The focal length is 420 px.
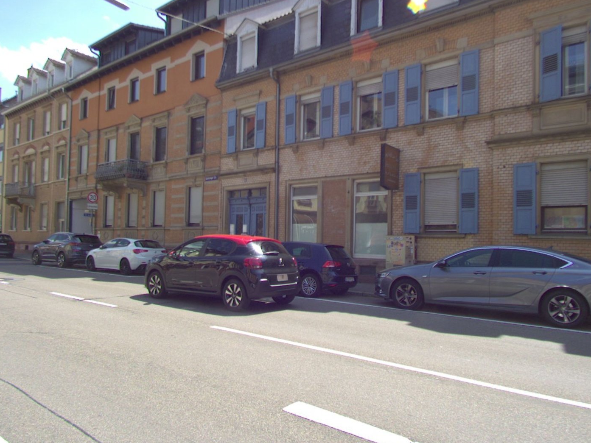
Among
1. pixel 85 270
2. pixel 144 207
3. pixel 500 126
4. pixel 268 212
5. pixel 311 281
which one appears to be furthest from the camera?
pixel 144 207

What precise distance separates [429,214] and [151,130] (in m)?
15.3

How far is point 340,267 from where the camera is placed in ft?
36.2

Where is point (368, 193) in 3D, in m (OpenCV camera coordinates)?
(2.44, -0.90, 14.32)

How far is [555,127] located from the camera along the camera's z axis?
11.0 meters

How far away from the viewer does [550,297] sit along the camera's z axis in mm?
7753

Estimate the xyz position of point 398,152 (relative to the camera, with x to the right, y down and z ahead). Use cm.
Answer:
(324, -211, 1349)

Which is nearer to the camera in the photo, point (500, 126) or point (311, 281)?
point (311, 281)

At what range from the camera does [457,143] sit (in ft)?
41.1

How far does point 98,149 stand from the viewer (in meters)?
25.2

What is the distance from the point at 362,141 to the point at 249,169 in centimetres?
516

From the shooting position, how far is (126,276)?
50.8 feet

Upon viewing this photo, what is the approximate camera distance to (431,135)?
13.0 meters

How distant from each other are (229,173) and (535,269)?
41.0ft

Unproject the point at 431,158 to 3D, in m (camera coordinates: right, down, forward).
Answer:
(4.11, -1.84, 12.95)

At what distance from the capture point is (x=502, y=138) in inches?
457

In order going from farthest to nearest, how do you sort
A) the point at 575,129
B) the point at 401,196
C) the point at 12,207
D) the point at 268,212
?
the point at 12,207, the point at 268,212, the point at 401,196, the point at 575,129

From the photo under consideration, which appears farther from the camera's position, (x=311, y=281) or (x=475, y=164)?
(x=475, y=164)

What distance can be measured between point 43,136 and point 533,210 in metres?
31.2

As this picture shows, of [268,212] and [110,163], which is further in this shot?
[110,163]

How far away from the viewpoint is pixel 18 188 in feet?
96.5

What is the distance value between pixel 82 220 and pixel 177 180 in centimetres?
1114

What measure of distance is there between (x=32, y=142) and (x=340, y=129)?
2674 cm
